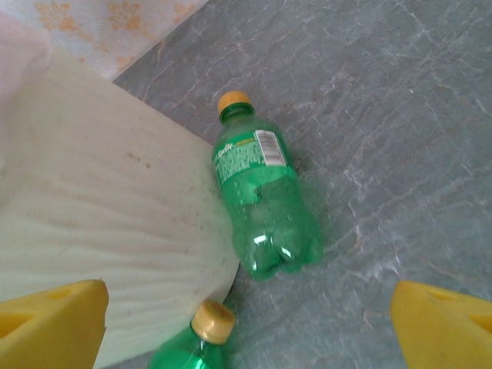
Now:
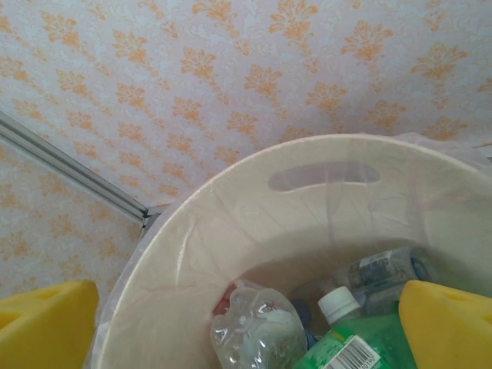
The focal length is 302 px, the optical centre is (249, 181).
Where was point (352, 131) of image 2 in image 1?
out of view
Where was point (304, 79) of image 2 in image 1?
out of view
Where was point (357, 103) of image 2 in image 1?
out of view
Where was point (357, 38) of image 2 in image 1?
out of view
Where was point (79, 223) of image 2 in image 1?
out of view
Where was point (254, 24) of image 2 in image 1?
out of view
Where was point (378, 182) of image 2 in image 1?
out of view
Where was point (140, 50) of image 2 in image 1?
out of view
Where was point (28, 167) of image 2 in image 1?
out of view
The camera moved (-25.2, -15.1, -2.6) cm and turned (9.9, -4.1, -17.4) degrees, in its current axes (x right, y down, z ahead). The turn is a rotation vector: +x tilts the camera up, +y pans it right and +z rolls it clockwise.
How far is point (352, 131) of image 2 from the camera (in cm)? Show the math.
Match in image 1: out of view, so can't triangulate
Estimated depth ~ 48.1 cm
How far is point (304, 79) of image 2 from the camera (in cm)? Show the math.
Match in image 1: out of view, so can't triangulate
Estimated depth ~ 41.6 cm
